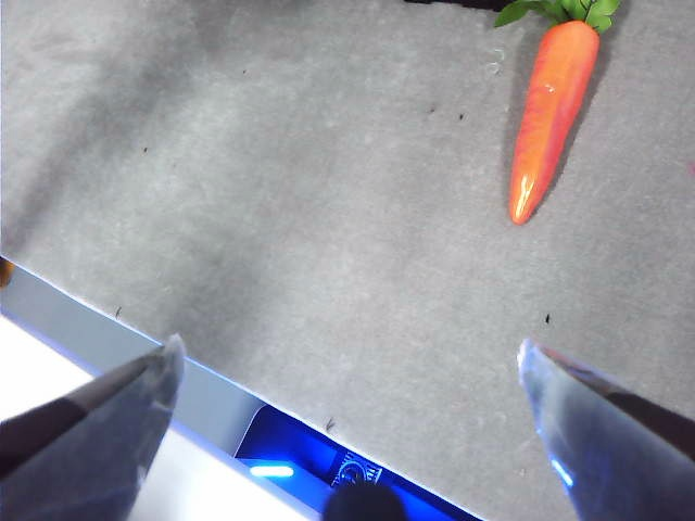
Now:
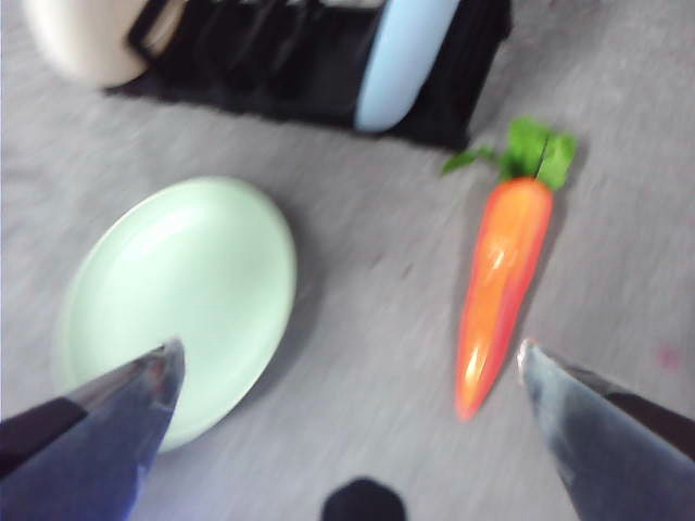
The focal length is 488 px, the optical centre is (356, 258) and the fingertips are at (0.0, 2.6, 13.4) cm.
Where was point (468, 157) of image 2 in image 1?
[519, 8]
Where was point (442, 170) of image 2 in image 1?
[494, 25]
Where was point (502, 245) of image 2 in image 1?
[553, 80]
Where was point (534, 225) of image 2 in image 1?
[583, 61]
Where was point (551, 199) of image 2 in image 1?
[598, 40]
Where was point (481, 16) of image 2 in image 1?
out of view
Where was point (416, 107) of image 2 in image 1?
out of view
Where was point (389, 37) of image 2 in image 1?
out of view
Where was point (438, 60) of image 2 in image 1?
out of view
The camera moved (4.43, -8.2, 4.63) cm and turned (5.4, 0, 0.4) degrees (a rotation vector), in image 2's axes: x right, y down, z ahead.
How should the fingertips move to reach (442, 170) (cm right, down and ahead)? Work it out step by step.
Match in image 1: (494, 25)
Lens distortion: small
Corrected for the turn = (494, 25) rotated by (-5.4, 0, -0.4) degrees = (487, 78)
Parallax in y = 78 − 170 = -92 px
Pixels from centre = 78 − 258 = -180 px
Depth = (focal length × move down − pixels from centre × move ahead) ÷ parallax = (488 × (-8.2) − (-180) × 4.63) ÷ (-92) = (-4001.6 − (-833.4)) ÷ (-92) = -3168.2 ÷ (-92) = 34.4 cm
Right of the camera = (x − centre x) × depth ÷ focal length = (442 − 356) × 34.4 ÷ 488 = 6.1 cm
Down from the camera = (y − centre y) × depth ÷ focal length = (170 − 258) × 34.4 ÷ 488 = -6.2 cm
From the fingertips = (right, down, depth) − fingertips = (6.1, -6.2, 34.4) − (0.0, 2.6, 13.4) = (6.1, -8.8, 21.0) cm
Is that point where the fingertips would close? no
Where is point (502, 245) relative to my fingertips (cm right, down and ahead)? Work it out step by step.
Match in image 1: (553, 80)
Lens distortion: small
Corrected for the turn = (553, 80) rotated by (-5.4, 0, -0.4) degrees = (546, 129)
Parallax in y = 129 − 245 = -116 px
Pixels from centre = 129 − 258 = -129 px
Depth = (focal length × move down − pixels from centre × move ahead) ÷ parallax = (488 × (-8.2) − (-129) × 4.63) ÷ (-116) = (-4001.6 − (-597.27)) ÷ (-116) = -3404.33 ÷ (-116) = 29.3 cm
Right of the camera = (x − centre x) × depth ÷ focal length = (502 − 356) × 29.3 ÷ 488 = 8.8 cm
Down from the camera = (y − centre y) × depth ÷ focal length = (245 − 258) × 29.3 ÷ 488 = -0.8 cm
From the fingertips = (right, down, depth) − fingertips = (8.8, -0.8, 29.3) − (0.0, 2.6, 13.4) = (8.8, -3.4, 15.9) cm
Is that point where the fingertips would close? no
